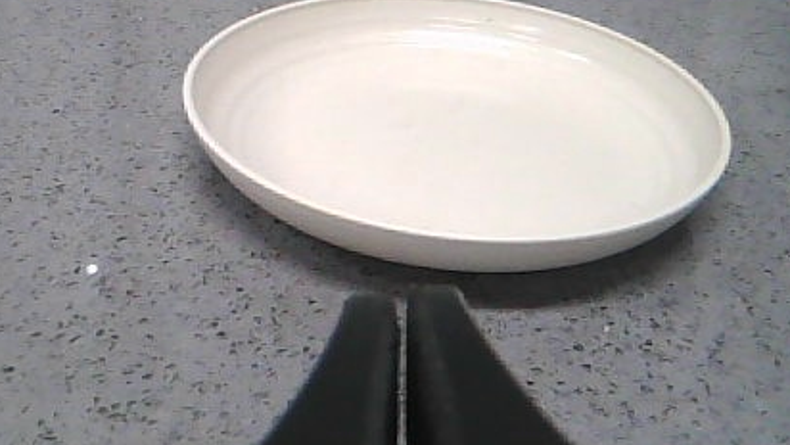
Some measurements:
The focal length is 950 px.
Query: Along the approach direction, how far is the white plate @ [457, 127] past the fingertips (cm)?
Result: ~23.8cm
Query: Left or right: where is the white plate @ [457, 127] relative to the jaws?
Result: Right
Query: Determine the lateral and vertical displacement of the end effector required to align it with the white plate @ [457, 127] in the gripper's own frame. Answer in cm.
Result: 2.8cm to the right and 6.8cm down
